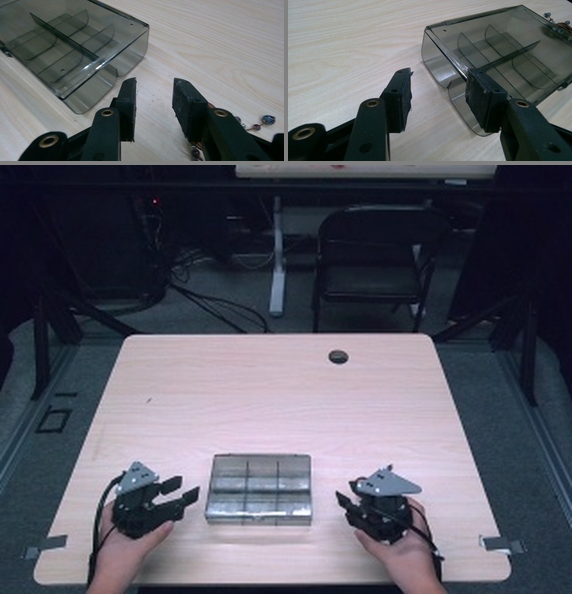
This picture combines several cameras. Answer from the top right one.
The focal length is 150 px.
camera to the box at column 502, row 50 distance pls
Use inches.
9.3
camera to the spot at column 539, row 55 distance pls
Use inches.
9.2
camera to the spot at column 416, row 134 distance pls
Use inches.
5.6
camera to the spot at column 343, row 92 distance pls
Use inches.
6.0
